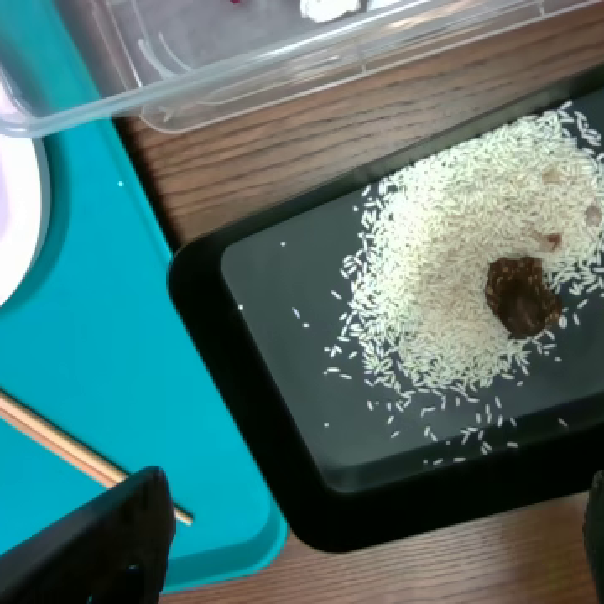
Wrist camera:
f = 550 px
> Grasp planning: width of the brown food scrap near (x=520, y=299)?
approx. 1.2 inches
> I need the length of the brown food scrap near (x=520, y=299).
approx. 1.7 inches
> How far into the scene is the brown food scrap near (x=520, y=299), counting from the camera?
approx. 11.1 inches
